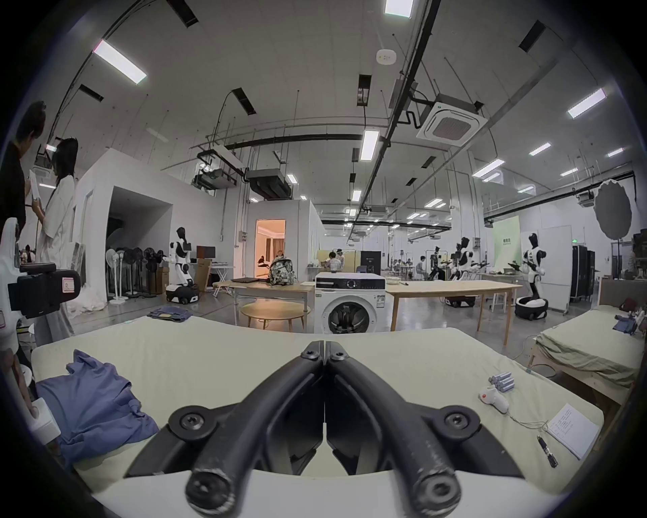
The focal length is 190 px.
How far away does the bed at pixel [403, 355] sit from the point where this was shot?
Looks like 0.74 meters.
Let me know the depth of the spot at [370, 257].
Around 7.66 meters.
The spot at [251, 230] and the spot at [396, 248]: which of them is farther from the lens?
The spot at [396, 248] is the farther one.
